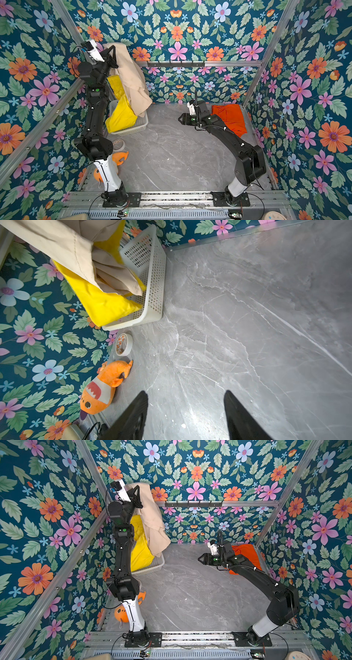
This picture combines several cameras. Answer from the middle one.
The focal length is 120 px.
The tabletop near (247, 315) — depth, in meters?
I'd say 0.294 m.
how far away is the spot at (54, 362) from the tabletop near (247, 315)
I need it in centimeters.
About 75.7 cm, straight-line.
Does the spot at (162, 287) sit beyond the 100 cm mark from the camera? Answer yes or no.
No
